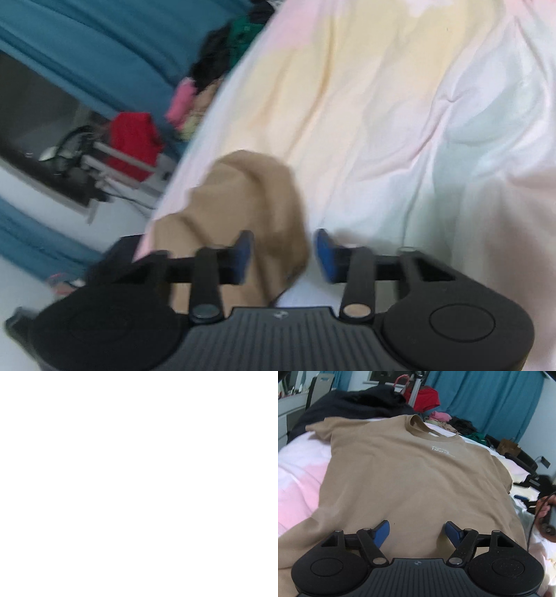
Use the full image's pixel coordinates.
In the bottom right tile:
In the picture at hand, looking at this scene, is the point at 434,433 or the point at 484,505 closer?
the point at 484,505

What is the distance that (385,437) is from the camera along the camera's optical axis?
27.5 centimetres

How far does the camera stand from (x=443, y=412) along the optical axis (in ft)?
4.068

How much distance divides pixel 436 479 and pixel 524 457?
180.3 cm

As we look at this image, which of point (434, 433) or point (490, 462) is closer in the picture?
point (490, 462)

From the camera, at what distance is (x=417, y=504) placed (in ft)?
0.586

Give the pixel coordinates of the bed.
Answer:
(297, 468)

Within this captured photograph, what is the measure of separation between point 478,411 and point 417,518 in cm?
171.6

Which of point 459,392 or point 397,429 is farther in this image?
point 459,392

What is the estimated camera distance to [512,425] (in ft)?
4.417

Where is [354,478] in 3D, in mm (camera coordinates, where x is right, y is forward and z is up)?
(-98, 181, 21)

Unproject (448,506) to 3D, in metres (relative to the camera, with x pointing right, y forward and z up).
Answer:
(0.046, 0.192, -0.022)

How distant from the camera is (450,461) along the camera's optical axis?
0.909ft

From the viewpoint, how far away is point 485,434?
1.461 metres

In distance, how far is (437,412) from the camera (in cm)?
120.5

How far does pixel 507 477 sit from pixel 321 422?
22.40 inches

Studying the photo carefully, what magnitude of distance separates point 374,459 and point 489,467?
1.017ft

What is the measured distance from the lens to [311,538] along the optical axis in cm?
10.0
